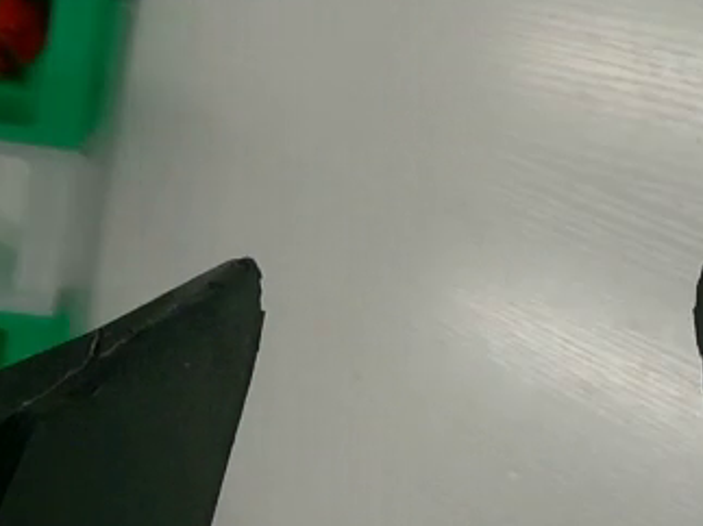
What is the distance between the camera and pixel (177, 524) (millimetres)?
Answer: Estimated at 124 mm.
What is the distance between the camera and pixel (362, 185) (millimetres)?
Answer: Estimated at 469 mm.
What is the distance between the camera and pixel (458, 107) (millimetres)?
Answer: Estimated at 418 mm.
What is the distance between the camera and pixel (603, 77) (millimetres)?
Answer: Estimated at 360 mm.
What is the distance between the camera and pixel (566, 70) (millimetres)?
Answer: Estimated at 373 mm.
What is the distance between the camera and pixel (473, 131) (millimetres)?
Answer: Estimated at 414 mm.
